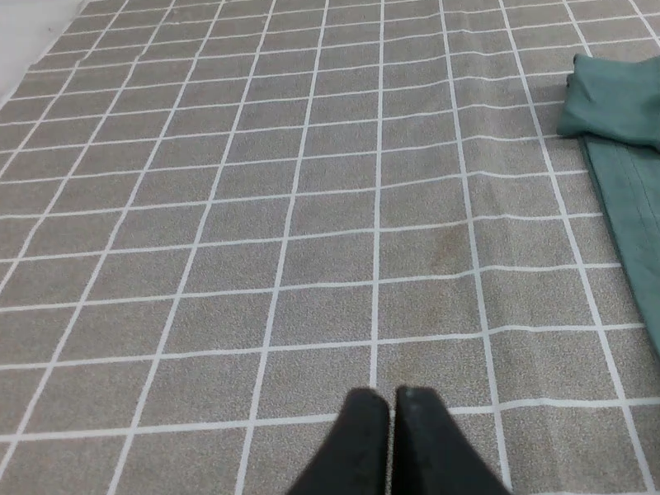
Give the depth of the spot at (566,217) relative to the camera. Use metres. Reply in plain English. 0.369 m, roughly.
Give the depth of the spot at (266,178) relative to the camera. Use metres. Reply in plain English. 0.439 m, roughly.
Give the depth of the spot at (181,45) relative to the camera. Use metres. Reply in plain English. 0.615 m, roughly.
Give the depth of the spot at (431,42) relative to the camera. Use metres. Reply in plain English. 0.554 m, roughly.
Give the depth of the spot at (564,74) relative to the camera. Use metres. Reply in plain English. 0.484 m, roughly.
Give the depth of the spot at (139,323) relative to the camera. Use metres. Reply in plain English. 0.354 m, roughly.
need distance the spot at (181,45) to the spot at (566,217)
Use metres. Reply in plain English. 0.374 m
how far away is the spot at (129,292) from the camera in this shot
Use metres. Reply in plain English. Approximately 0.373 m.
